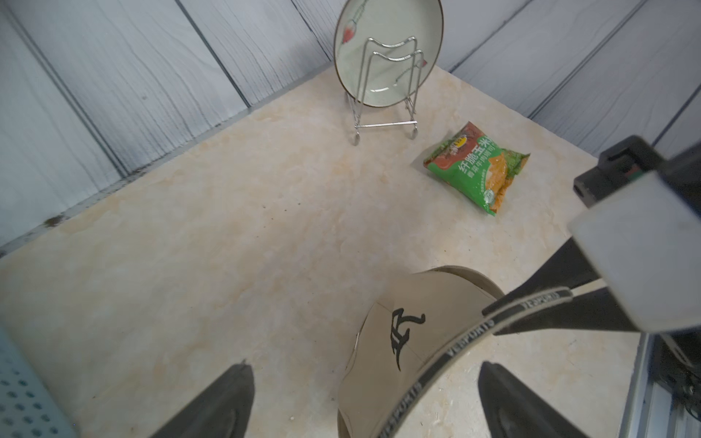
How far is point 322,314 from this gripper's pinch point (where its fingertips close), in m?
0.22

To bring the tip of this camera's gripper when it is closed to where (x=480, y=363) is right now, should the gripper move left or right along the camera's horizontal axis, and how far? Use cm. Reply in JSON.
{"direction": "right", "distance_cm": 14.8}

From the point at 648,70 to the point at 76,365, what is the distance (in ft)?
2.98

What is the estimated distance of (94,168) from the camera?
335mm

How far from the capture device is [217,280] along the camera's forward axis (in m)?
0.31

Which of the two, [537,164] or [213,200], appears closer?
[213,200]

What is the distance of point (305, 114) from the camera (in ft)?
1.52

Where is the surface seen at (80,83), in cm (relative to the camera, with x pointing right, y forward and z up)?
(-33.1, 29.3, 16.6)

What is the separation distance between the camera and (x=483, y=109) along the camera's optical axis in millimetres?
525

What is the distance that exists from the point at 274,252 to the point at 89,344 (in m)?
0.21

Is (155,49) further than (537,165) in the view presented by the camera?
No

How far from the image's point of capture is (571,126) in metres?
0.52

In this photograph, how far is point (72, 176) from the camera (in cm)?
32.1

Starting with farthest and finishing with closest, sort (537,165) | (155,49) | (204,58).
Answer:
(537,165)
(204,58)
(155,49)

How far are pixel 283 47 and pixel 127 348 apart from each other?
0.49 m

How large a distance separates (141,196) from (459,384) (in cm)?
48.9

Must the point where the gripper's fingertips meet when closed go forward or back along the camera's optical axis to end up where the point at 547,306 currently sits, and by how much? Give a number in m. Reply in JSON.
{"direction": "forward", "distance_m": 0.022}

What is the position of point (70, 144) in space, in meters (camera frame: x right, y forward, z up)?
(-0.361, 0.308, 0.103)

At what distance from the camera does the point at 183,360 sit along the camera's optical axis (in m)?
0.27

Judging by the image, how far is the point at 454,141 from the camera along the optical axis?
0.41m

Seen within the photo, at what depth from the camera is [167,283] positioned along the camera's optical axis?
30.5 centimetres

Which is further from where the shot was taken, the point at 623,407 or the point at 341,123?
the point at 341,123

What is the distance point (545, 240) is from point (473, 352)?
216 millimetres

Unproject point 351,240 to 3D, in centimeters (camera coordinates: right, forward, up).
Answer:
(-1.0, 35.7, -1.2)

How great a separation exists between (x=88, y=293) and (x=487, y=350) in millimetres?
491

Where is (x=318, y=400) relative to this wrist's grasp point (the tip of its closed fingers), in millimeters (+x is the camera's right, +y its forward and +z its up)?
(-44, 173, -121)

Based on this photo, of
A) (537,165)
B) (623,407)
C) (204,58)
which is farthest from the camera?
(537,165)
